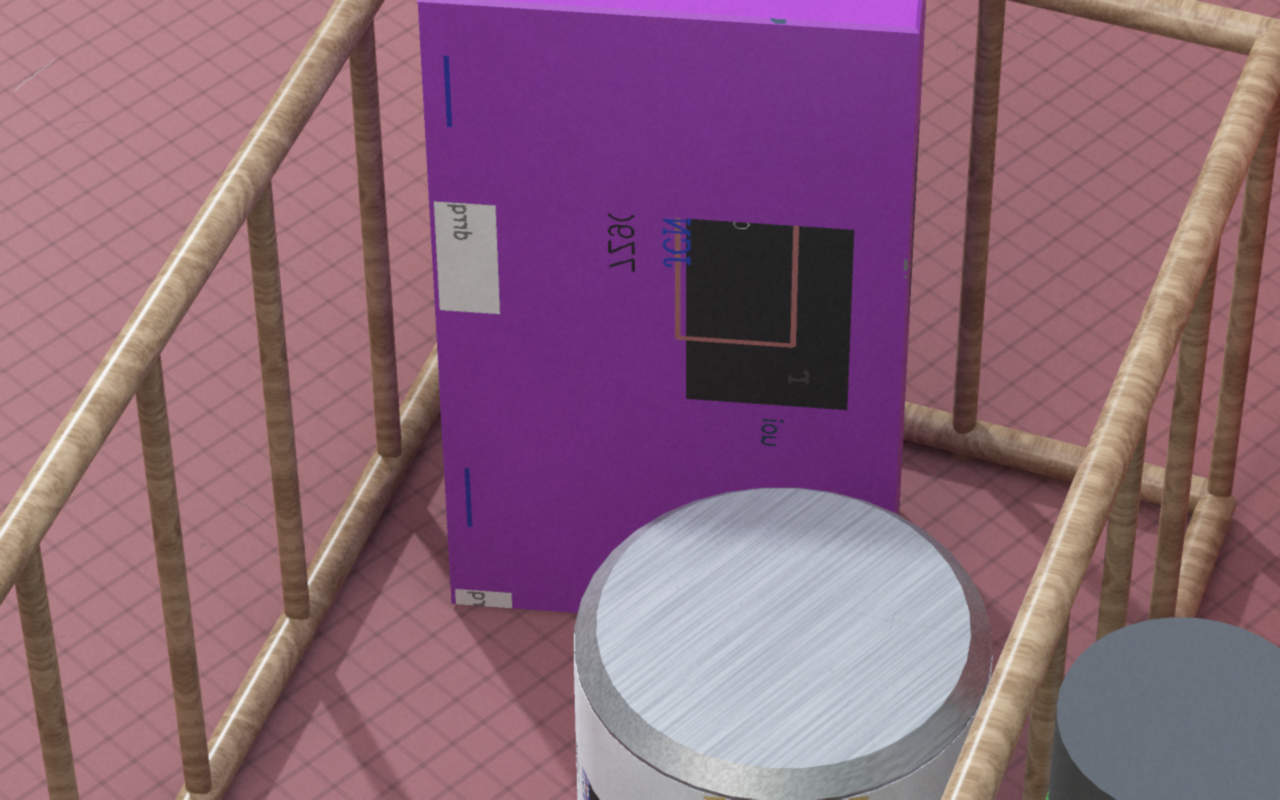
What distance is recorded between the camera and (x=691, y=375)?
85.8 cm

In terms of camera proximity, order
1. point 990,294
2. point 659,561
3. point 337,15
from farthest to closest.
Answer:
point 990,294, point 337,15, point 659,561

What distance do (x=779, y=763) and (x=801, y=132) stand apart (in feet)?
0.431

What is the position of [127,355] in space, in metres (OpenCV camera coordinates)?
(-0.091, -0.008, 0.771)

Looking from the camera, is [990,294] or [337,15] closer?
[337,15]

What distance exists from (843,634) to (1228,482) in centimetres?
18.3

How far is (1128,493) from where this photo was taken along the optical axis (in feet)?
2.580

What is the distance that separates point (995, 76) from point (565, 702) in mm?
157

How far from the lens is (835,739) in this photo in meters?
0.745

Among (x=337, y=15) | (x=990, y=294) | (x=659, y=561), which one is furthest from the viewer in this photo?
(x=990, y=294)

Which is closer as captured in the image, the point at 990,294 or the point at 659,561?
the point at 659,561

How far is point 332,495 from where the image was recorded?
938 mm

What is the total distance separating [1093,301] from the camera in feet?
3.210

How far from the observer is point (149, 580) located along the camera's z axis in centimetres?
92.0

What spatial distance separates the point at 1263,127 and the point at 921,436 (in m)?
0.148

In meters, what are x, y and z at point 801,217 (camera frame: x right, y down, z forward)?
(0.031, -0.035, 0.825)

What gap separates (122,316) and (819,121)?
0.229 m

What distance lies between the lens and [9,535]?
0.741 meters

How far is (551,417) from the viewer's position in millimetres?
871

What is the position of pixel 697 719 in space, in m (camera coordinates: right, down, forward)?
(0.010, 0.055, 0.748)

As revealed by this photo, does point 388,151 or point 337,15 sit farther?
point 388,151

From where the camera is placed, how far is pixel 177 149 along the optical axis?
1.016 meters

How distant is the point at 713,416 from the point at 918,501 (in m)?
0.085
